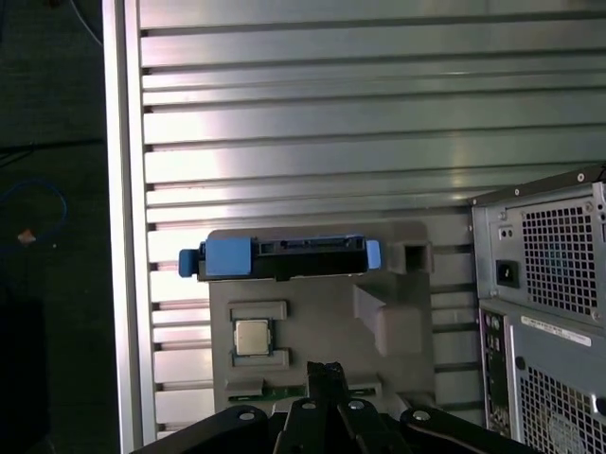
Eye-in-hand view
Q1. Let me check the distance from pixel (x=207, y=45) to pixel (x=237, y=105). [millimetres]
A1. 69 millimeters

Q2. Which is further off, the disk located at (x=279, y=258) or the small square chip located at (x=251, y=337)?
A2. The small square chip

Q3. How far away from the viewer does pixel (x=80, y=116) sit, in millimetres?
A3. 1195 millimeters

Q4. If you stretched a string from the disk located at (x=279, y=258) straight to the small square chip located at (x=251, y=337), how long would it be, in millimetres?
A4. 159 millimeters

